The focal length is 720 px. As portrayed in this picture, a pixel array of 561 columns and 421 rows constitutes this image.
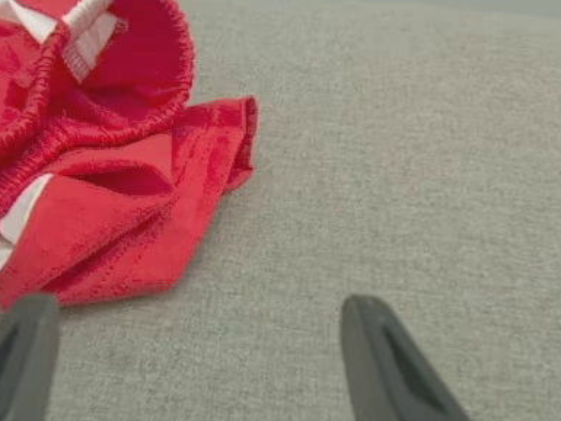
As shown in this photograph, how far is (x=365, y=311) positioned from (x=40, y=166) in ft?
0.510

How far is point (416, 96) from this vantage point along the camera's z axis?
334 millimetres

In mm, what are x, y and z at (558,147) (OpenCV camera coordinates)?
(110, -24, 306)

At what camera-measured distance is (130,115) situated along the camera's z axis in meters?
0.264

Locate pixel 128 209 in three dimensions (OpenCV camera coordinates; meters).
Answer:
(-0.045, -0.001, 0.207)

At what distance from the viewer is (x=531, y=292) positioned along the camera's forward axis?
0.235 meters

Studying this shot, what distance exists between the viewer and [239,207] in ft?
0.839

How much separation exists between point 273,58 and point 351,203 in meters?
0.121

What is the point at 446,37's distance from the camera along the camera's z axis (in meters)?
0.401

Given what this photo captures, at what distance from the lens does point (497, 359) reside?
8.38 inches

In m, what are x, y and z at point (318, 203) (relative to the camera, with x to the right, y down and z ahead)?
(0.013, -0.002, 0.262)

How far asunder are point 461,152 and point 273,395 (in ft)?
0.479

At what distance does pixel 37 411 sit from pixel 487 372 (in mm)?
154

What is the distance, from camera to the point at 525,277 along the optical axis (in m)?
0.241

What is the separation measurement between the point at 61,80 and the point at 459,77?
0.190 meters

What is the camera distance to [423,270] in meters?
0.238

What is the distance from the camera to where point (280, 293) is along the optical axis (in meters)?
0.224

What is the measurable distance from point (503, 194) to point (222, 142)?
10.6cm
